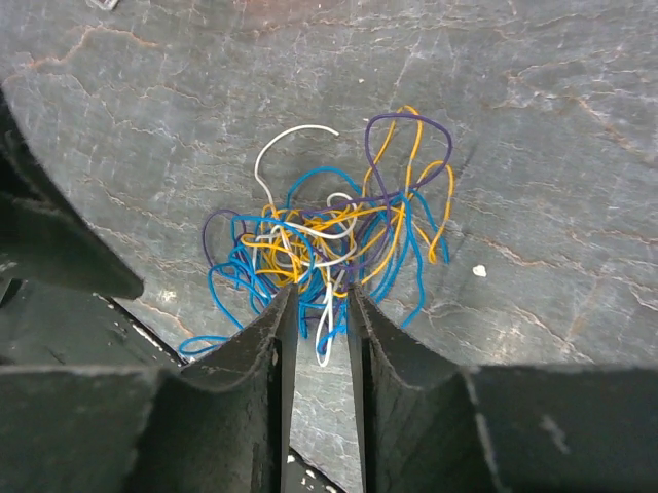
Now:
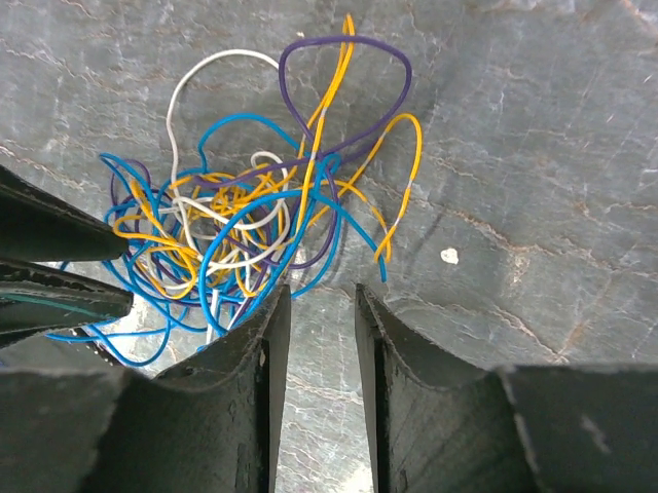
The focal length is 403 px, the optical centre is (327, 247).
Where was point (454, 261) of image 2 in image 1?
[483, 274]
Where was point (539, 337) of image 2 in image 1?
[550, 328]
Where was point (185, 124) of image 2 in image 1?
[274, 180]
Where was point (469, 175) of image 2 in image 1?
[490, 213]
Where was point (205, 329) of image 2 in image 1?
hidden
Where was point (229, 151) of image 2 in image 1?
[309, 199]
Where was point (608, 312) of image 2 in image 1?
[597, 307]
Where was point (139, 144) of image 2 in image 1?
[235, 194]
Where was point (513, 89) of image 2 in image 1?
[517, 156]
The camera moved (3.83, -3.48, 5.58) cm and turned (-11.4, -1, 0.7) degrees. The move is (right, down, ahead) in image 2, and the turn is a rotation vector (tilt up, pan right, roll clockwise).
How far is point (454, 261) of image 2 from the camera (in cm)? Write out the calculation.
In image 1: (483, 274)
Lens distortion: small
Corrected for the turn = (483, 274) rotated by (11.4, 1, -0.7) degrees = (492, 191)
Parallax in y = 191 - 261 = -70 px
Pixels from centre = 191 - 247 = -56 px
Depth = (focal length · move down - pixels from centre · move ahead) / parallax = (403 · (-3.48) - (-56) · 5.58) / (-70) = (-1402.44 - (-312.48)) / (-70) = -1089.96 / (-70) = 15.6 cm
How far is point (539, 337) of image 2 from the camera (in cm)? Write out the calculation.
In image 1: (550, 328)
Lens distortion: small
Corrected for the turn = (550, 328) rotated by (11.4, 1, -0.7) degrees = (555, 244)
Parallax in y = 244 - 337 = -93 px
Pixels from centre = 244 - 247 = -3 px
Depth = (focal length · move down - pixels from centre · move ahead) / parallax = (403 · (-3.48) - (-3) · 5.58) / (-93) = (-1402.44 - (-16.74)) / (-93) = -1385.7 / (-93) = 14.9 cm
